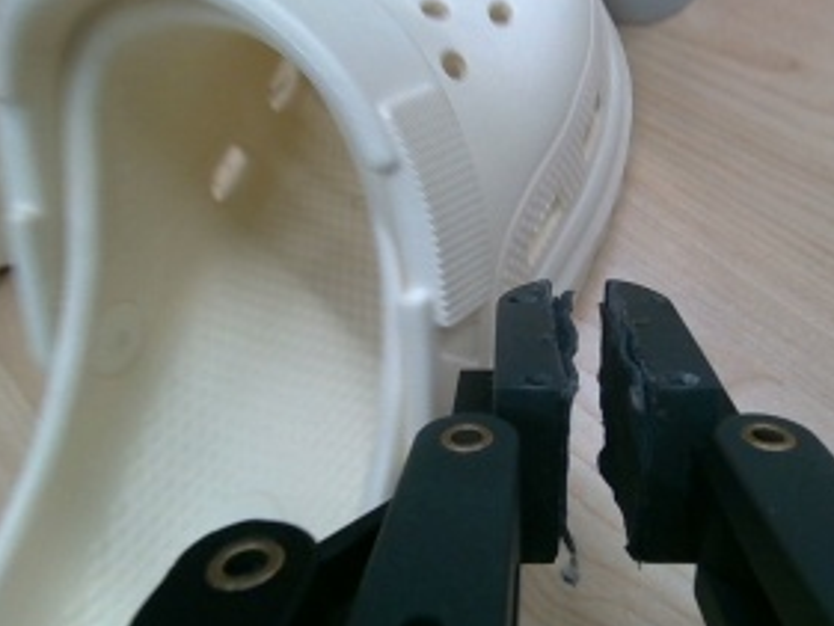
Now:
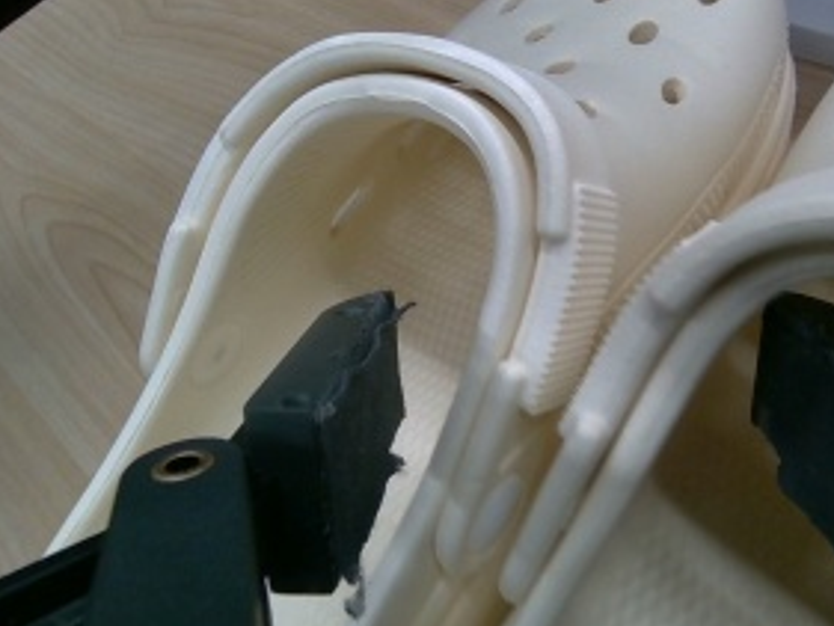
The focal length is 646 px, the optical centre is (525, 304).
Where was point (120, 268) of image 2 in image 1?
out of view
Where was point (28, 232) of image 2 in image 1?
out of view
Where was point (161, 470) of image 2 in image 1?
on the gripper
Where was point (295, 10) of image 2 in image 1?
out of view
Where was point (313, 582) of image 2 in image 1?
on the gripper
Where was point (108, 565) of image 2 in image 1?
on the gripper
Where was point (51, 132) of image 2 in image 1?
out of view
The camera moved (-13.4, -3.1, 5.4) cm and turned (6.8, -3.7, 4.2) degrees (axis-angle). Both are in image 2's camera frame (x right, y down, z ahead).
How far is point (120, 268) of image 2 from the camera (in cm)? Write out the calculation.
In image 1: out of view, so can't triangulate
Depth by eye ~ 24.4 cm
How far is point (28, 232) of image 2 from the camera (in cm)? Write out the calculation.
In image 1: out of view, so can't triangulate
Depth by eye ~ 26.8 cm
